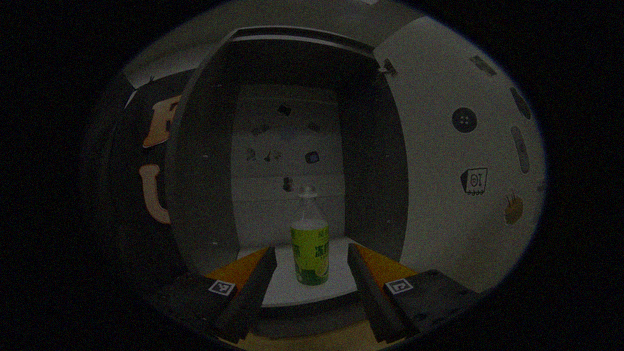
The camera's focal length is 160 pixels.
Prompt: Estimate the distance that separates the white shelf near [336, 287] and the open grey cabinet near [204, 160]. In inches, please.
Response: ~13.2 inches

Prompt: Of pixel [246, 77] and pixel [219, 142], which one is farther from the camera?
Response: pixel [246, 77]

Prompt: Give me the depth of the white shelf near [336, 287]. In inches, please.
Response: ~8.3 inches

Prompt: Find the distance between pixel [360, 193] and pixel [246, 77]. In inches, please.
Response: ~21.4 inches

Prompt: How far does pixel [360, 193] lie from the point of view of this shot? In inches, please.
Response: ~16.2 inches

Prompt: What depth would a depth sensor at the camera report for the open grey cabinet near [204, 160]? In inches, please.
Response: ~8.4 inches

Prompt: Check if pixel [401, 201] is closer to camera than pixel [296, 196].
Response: yes

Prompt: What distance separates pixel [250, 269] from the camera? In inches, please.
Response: ~3.8 inches

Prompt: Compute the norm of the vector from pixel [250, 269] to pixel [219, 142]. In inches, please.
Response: ~11.7 inches

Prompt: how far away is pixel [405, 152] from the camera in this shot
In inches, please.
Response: ~10.1 inches

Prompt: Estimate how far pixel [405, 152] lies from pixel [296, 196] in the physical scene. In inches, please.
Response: ~12.4 inches

